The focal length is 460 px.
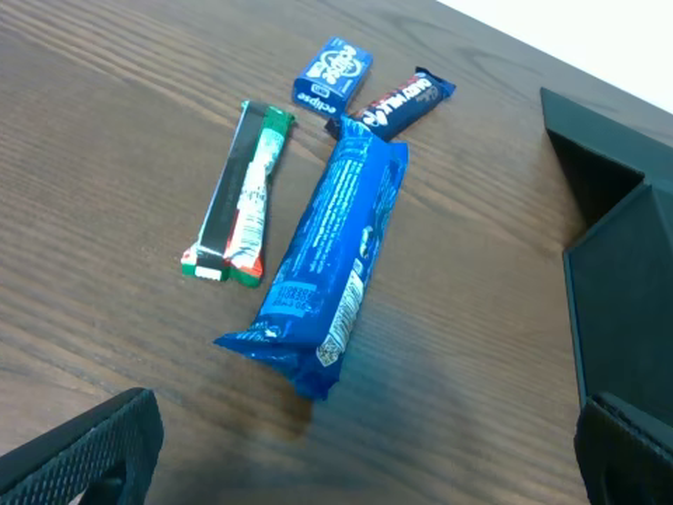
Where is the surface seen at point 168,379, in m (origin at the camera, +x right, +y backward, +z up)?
(-0.072, -0.202, -0.055)

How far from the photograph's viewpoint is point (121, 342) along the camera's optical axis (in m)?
0.205

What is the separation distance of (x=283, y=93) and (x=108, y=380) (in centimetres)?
23.2

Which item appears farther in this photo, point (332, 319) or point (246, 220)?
point (246, 220)

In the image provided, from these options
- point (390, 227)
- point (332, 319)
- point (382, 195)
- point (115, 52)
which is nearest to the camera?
point (332, 319)

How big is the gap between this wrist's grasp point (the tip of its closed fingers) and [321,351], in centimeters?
9.7

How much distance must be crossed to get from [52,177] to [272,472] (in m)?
0.186

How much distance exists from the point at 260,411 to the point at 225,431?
0.055 ft

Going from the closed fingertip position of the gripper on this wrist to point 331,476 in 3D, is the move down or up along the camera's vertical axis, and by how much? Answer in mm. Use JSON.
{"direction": "down", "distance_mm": 63}

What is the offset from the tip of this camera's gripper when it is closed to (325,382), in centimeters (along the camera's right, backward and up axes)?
(-1.0, -10.6, -2.3)

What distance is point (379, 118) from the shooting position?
327 mm

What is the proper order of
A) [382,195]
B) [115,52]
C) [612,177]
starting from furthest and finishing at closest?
1. [612,177]
2. [115,52]
3. [382,195]

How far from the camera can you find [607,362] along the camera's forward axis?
246 millimetres

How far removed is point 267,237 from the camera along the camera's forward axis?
258 millimetres

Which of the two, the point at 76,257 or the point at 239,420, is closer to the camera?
the point at 239,420

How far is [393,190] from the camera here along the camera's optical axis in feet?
0.893

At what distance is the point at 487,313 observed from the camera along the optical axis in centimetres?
27.4

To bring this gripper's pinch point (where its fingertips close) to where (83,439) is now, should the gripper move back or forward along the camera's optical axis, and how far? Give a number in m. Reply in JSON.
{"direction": "back", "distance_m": 0.021}

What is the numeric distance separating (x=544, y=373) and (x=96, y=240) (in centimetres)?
25.4

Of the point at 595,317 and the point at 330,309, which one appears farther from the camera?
the point at 595,317

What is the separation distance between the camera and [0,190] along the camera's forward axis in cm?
23.2

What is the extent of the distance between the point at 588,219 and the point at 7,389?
1.281 ft

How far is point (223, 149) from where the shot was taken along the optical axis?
0.291m

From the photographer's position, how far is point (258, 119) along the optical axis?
0.286 metres

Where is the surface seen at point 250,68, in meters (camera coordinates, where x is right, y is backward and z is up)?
(-0.064, -0.347, 0.139)

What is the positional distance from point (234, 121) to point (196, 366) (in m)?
0.171

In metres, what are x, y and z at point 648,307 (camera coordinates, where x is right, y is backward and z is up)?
(0.167, -0.231, -0.030)
